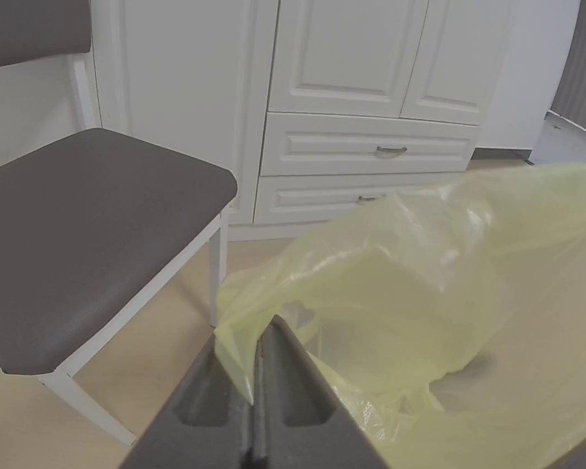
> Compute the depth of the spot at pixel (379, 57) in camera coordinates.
62.6 cm
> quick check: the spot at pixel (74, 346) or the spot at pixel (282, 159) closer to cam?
The spot at pixel (74, 346)
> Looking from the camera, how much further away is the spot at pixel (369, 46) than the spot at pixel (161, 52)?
12.5 cm
